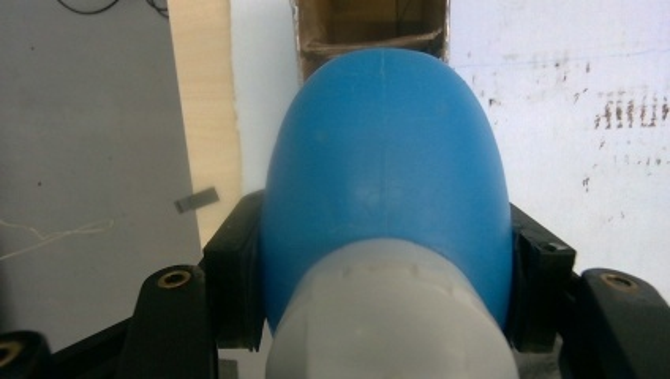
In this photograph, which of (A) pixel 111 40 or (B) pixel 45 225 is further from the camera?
(B) pixel 45 225

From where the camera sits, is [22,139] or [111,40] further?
[22,139]

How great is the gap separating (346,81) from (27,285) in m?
1.792

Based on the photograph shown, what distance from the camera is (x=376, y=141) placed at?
0.242ft

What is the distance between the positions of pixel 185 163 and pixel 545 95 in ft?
3.471

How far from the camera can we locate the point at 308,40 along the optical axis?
25.4 centimetres

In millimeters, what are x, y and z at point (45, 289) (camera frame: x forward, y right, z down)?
(1333, -1137, 391)

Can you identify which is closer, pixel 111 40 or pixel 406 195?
pixel 406 195

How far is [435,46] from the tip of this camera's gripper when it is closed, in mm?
171

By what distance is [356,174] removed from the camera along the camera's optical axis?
0.073m

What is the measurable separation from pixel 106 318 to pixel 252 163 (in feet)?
4.248

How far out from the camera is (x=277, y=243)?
0.260 ft

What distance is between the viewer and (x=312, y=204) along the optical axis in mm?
75

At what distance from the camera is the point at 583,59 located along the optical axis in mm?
366

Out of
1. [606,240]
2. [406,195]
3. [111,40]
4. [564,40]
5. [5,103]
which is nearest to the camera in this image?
[406,195]

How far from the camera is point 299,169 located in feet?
0.256

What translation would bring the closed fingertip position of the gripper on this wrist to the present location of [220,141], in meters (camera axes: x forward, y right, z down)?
(0.341, -0.162, -0.072)

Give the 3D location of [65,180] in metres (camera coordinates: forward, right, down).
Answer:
(1.215, -0.963, -0.033)

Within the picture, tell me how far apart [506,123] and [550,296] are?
0.360m

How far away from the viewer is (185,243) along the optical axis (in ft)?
3.958

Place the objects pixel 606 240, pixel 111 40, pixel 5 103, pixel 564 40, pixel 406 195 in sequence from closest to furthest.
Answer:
1. pixel 406 195
2. pixel 564 40
3. pixel 606 240
4. pixel 111 40
5. pixel 5 103

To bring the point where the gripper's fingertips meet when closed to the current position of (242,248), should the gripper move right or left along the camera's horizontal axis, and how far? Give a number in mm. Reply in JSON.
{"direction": "left", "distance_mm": 30}

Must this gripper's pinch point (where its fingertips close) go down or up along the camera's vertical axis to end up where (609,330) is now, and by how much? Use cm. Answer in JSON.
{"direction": "down", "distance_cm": 1.6}

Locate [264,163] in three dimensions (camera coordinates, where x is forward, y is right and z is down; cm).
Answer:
(44.2, -9.1, -3.4)

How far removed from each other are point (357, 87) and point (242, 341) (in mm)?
64

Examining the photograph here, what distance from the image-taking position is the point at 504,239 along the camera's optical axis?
0.080 metres
